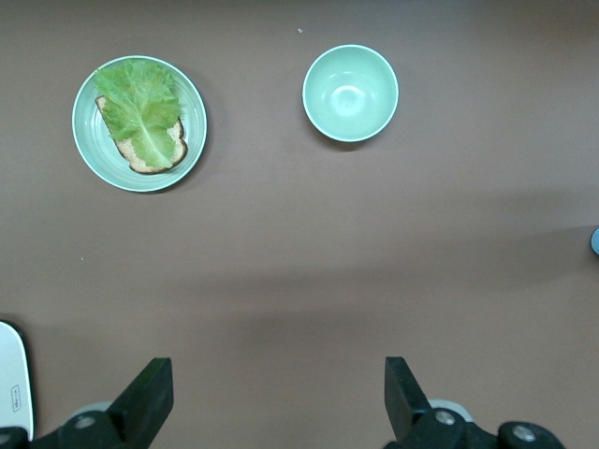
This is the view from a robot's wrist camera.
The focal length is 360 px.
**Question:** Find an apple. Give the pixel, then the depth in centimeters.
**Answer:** apple not found

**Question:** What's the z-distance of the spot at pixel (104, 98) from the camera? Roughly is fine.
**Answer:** 53 centimeters

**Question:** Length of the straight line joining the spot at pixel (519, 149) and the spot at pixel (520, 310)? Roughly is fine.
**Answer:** 26 centimeters

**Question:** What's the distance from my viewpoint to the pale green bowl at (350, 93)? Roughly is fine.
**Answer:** 55 centimeters

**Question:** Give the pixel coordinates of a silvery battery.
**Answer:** not in frame

